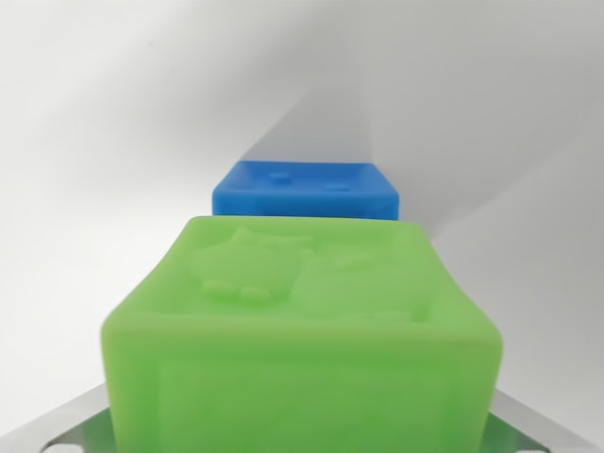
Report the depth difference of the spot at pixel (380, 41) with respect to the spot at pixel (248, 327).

approx. 9.8 cm

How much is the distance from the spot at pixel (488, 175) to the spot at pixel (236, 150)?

approx. 9.7 cm

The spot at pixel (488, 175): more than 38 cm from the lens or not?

no

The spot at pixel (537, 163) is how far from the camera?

approx. 18.4 cm

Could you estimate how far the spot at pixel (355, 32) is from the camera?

approx. 17.0 cm

